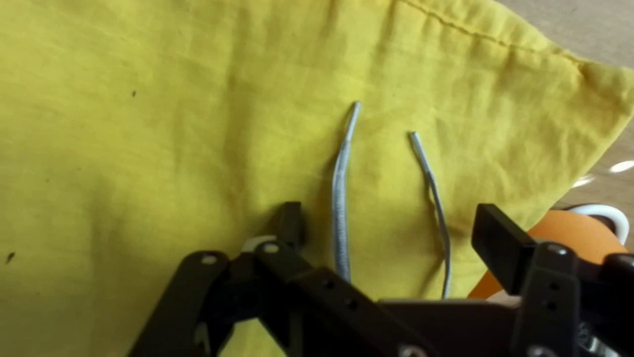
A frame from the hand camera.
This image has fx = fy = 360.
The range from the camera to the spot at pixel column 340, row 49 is 15.1 centimetres.
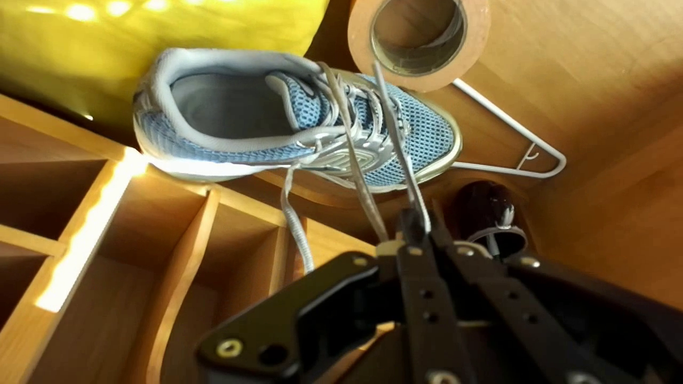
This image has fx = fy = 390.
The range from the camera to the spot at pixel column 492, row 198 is 45.1 centimetres.
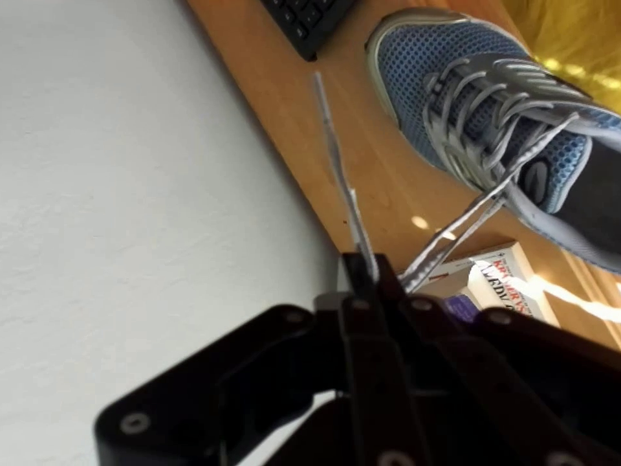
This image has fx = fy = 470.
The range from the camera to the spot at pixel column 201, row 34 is 57.1 centimetres.
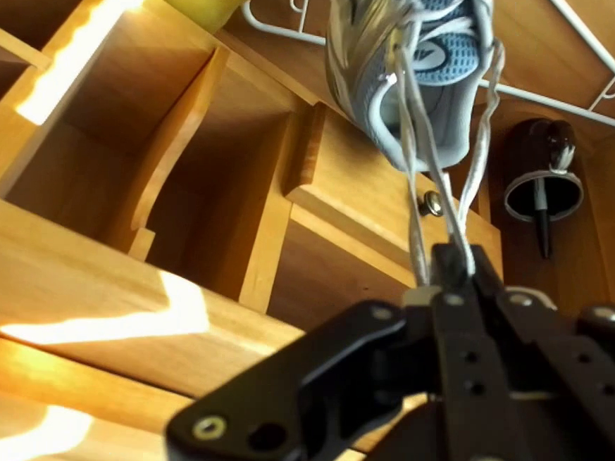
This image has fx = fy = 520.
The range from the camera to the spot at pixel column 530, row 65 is 47.7 centimetres.
